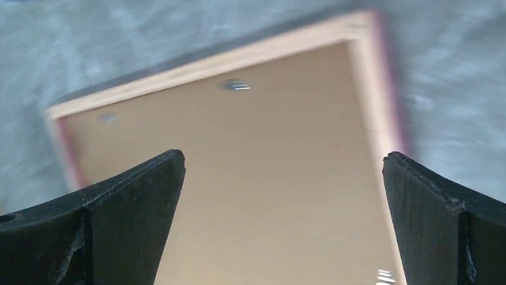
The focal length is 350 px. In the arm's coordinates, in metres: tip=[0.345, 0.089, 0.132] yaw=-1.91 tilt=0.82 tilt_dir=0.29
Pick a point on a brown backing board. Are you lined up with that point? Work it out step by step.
Brown backing board: pixel (282, 241)
Going straight down, the gripper lands at: (374, 110)
Error right in the image ≈ -0.081 m
Error up in the image ≈ -0.134 m
Image right, in the arm's axes = (cos(yaw), sin(yaw)) = (cos(-1.91), sin(-1.91)) = (-0.333, -0.943)
Image up, in the arm's axes = (-sin(yaw), cos(yaw)) = (0.943, -0.333)
Move = error right * image right + error up * image up = -0.081 * (-0.333, -0.943) + (-0.134) * (0.943, -0.333) = (-0.099, 0.121) m
New position = tip + move = (0.345, 0.089) + (-0.099, 0.121) = (0.246, 0.210) m
Length of the move = sqrt((-0.099)^2 + 0.121^2) = 0.156 m
Lined up (within 0.02 m)? 0.156 >= 0.02, so no
